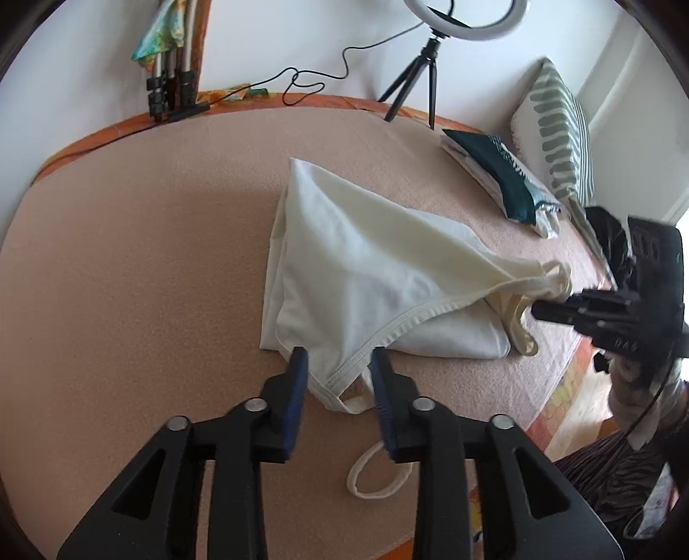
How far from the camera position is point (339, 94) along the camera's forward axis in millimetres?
451

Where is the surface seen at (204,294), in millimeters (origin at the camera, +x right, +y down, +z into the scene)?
(-95, 7, 169)

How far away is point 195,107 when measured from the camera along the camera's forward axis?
290mm

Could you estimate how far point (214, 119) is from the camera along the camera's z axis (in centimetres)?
29.3

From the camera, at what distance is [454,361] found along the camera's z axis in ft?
0.62

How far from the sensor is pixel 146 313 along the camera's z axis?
14.9 centimetres

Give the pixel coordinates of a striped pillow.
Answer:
(555, 142)

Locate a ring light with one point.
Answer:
[469,21]

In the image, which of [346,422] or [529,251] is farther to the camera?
[529,251]

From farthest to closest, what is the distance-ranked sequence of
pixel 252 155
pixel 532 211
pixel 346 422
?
pixel 532 211, pixel 252 155, pixel 346 422

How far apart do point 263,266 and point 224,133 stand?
219 mm

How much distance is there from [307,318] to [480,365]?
152 millimetres

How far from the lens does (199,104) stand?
0.962ft

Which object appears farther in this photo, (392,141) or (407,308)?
(392,141)

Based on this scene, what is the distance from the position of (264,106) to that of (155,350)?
0.39 meters

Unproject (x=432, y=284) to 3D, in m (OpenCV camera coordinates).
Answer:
(0.067, -0.001, 0.183)

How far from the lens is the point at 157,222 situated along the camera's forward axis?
0.19 m

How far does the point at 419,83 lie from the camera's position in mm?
480

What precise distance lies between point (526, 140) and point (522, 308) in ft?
2.65
